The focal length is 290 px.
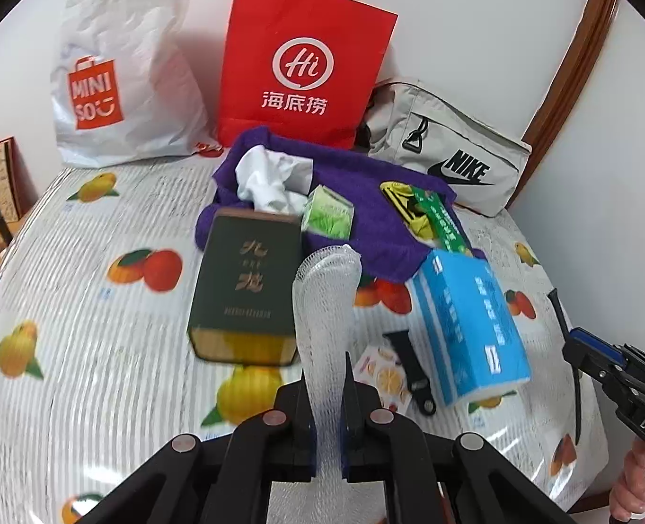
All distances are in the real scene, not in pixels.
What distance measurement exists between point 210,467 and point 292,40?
0.442 metres

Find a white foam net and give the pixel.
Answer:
(324, 308)

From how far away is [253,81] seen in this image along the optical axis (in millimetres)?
357

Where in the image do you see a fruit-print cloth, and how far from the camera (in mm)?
[92, 336], 193 mm

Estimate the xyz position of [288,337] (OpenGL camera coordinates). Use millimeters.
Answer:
(-23, -49, -186)

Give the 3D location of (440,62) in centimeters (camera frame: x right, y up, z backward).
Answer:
(23.6, 41.3, -45.2)

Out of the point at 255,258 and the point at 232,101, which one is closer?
the point at 255,258

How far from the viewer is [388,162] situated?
45.1 centimetres

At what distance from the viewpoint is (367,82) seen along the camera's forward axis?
1.248 feet

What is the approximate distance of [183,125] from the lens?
35.1cm

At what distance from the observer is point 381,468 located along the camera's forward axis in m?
0.058

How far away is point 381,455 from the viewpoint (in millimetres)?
61

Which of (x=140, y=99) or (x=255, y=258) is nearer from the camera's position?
(x=255, y=258)

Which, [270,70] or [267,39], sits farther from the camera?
[270,70]

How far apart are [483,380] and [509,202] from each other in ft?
2.264

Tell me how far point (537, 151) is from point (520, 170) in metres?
0.216

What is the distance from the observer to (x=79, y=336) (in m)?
0.188

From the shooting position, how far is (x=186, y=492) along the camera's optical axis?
44 millimetres

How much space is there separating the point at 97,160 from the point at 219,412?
39.8cm
